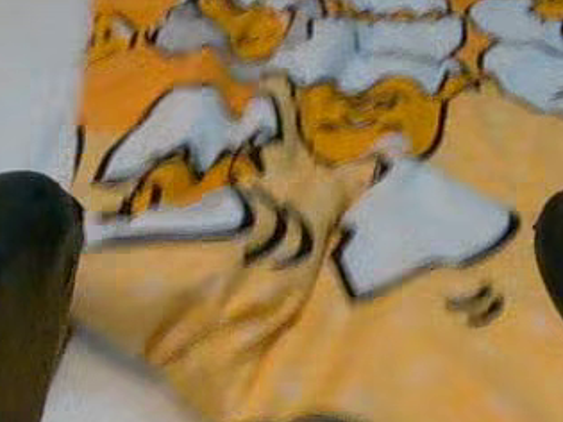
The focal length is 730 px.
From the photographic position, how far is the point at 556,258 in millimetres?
101

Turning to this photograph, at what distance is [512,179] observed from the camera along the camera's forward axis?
447mm

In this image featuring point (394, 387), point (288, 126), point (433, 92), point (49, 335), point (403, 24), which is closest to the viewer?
point (49, 335)

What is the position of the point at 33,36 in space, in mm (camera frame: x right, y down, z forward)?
(-221, -154, 625)

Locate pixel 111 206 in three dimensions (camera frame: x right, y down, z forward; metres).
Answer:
(-0.091, -0.002, 0.386)

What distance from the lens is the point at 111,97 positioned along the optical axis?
51.1 centimetres

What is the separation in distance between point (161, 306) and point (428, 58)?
1.252ft

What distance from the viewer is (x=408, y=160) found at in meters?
0.396

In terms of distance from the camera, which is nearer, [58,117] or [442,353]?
[442,353]

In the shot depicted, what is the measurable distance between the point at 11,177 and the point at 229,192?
0.765 ft

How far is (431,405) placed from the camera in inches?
10.39

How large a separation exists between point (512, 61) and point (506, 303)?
353 millimetres

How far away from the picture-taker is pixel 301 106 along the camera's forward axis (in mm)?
489

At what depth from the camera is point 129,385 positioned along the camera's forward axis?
0.316m

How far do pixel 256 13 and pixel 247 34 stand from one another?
1.99 inches

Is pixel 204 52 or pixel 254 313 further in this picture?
pixel 204 52

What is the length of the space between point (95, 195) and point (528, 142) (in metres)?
0.283

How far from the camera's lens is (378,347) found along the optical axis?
28.6 cm

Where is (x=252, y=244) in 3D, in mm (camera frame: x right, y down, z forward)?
(-13, 14, 310)

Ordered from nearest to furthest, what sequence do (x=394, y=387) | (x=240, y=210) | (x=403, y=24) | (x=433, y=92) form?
1. (x=394, y=387)
2. (x=240, y=210)
3. (x=433, y=92)
4. (x=403, y=24)

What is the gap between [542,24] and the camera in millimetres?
669

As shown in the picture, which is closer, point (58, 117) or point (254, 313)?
point (254, 313)

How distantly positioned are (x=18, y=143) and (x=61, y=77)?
0.102 meters
